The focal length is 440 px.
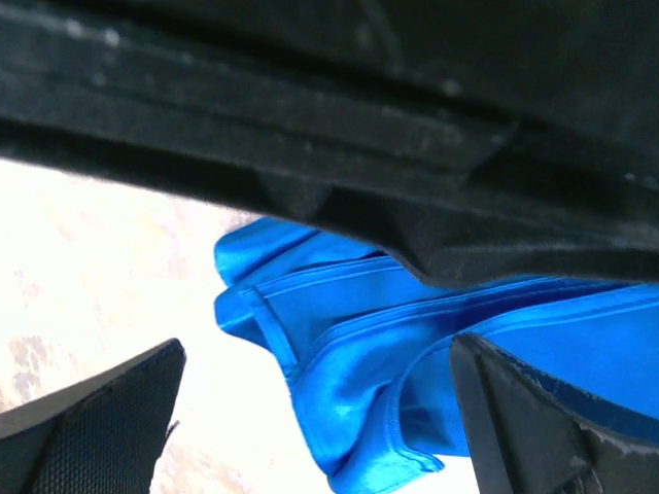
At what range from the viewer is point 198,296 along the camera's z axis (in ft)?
0.869

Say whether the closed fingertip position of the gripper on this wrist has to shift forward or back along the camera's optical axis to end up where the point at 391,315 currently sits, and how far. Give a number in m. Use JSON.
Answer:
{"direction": "forward", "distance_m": 0.042}

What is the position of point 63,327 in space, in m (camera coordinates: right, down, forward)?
(-0.196, 0.060, 0.331)

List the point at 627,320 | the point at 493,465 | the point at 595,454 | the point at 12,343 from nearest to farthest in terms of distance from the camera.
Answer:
the point at 595,454 < the point at 493,465 < the point at 627,320 < the point at 12,343

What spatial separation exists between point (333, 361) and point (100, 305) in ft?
0.620

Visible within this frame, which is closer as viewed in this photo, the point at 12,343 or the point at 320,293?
the point at 320,293

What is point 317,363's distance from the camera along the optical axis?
20.2 cm

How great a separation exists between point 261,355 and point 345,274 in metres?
0.092

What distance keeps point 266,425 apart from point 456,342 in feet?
0.594

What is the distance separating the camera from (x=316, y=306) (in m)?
0.205

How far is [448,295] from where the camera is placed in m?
0.183

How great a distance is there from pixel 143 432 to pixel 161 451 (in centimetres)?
1.2

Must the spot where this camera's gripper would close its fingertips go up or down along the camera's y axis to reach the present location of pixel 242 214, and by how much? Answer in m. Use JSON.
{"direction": "up", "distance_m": 0.043}

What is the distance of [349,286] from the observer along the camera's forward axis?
0.654ft

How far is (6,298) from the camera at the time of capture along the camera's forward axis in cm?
34.7

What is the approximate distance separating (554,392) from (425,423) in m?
0.118

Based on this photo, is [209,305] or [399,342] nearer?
[399,342]

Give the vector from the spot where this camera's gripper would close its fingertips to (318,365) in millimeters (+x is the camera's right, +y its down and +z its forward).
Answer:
(-4, 28, 53)

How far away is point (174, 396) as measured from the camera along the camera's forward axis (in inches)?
4.94

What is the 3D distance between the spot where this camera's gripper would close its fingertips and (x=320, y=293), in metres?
0.057

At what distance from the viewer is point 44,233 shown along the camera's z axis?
0.302 m

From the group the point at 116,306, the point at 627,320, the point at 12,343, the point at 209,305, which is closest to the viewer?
the point at 627,320

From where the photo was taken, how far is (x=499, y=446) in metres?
0.098

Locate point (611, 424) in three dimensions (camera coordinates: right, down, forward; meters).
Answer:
(0.044, 0.028, 0.066)

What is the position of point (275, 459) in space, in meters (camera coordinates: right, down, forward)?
(-0.035, 0.138, 0.287)

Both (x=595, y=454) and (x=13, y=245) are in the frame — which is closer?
(x=595, y=454)

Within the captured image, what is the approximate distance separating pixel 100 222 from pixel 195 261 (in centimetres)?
7.1
